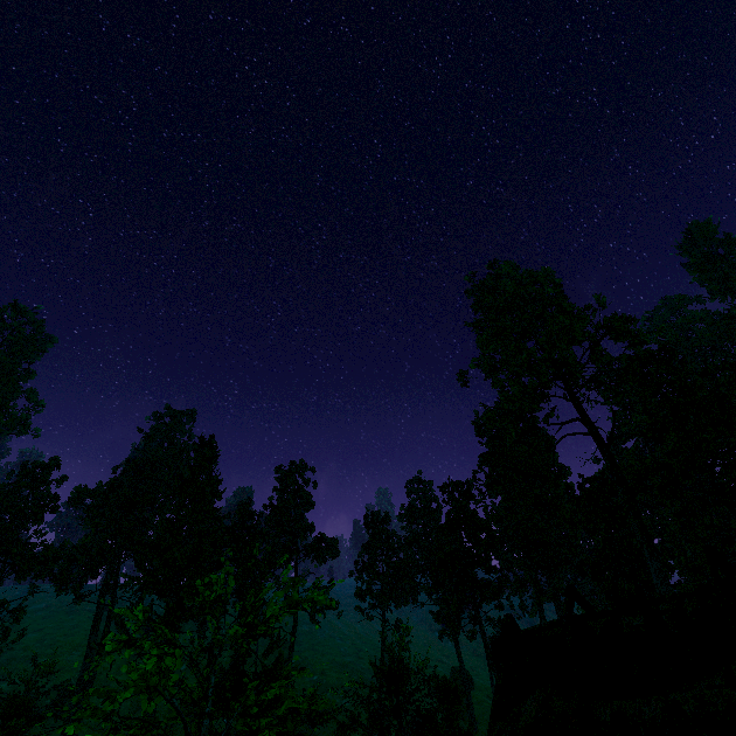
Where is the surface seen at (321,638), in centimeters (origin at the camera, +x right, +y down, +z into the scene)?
(-910, 5325, 7358)

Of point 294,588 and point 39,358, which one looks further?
point 39,358

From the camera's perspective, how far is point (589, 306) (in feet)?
135

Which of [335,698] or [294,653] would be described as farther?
[294,653]

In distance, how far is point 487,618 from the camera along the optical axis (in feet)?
164

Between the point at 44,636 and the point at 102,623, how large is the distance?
31.9ft

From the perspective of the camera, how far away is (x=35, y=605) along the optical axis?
76.6 metres

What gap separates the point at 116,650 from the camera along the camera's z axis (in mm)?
13075

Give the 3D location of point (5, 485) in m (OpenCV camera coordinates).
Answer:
(-40.56, 13.17, 41.67)

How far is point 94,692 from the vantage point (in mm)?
12592

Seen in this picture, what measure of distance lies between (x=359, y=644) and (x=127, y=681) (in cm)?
7529

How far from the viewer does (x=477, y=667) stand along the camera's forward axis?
253 ft

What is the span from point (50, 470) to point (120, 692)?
148 feet

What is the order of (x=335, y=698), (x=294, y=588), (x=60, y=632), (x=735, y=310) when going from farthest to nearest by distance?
(x=60, y=632) → (x=735, y=310) → (x=335, y=698) → (x=294, y=588)

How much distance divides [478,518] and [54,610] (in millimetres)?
88991

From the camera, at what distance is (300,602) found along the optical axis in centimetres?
1679

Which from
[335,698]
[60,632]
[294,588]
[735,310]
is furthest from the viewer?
[60,632]

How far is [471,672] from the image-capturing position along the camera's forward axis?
243 feet

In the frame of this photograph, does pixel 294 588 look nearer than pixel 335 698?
Yes

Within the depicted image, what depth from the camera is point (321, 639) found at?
7295 centimetres

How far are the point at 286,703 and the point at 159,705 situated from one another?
50.9 metres

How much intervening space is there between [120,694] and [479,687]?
73.3 metres

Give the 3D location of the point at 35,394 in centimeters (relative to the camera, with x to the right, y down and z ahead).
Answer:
(-5431, 436, 6088)
